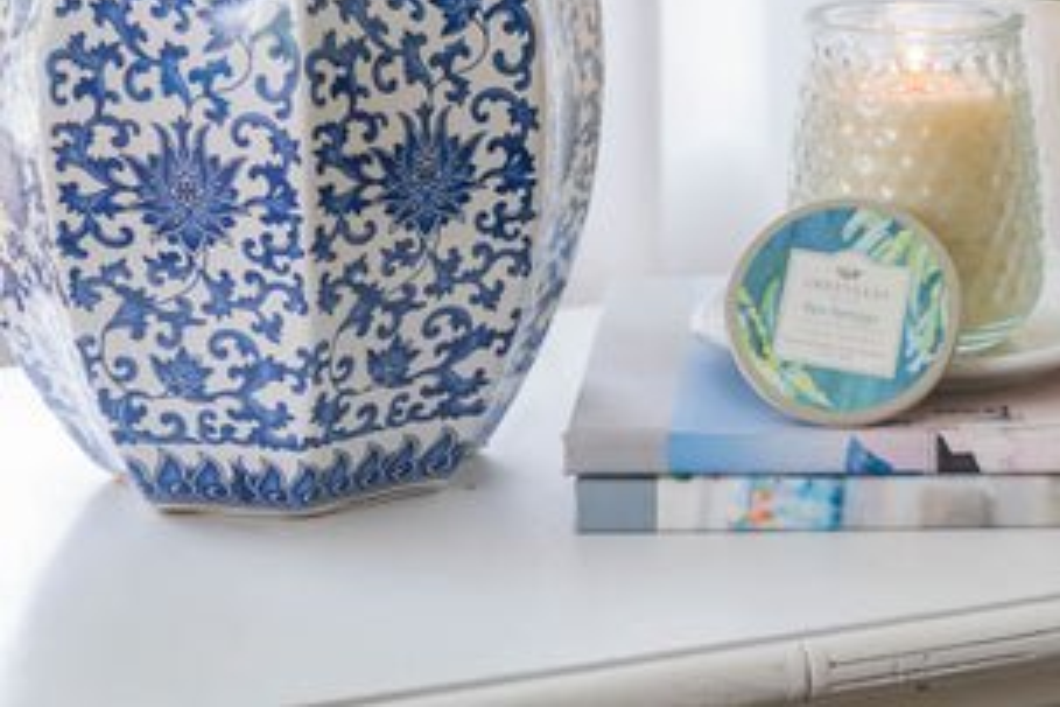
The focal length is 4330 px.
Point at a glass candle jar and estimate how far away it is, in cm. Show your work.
Pixel: (932, 141)
Edge pixels: (855, 1), (1026, 313)
Size in the image = sqrt((1026 - 855)**2 + (313 - 1)**2) = 356 px
True size ~ 13.1 cm
Distance = focal length * true size / size in the image = 4330 * 13.1 / 356 = 159.3 cm
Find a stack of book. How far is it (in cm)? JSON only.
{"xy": [918, 460], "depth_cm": 152.5}
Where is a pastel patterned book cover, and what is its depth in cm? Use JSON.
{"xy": [914, 498], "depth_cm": 152.3}
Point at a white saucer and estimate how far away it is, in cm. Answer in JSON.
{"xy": [1047, 334], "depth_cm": 160.9}
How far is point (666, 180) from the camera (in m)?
1.88
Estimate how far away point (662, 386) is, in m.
1.57
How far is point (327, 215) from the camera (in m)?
1.48
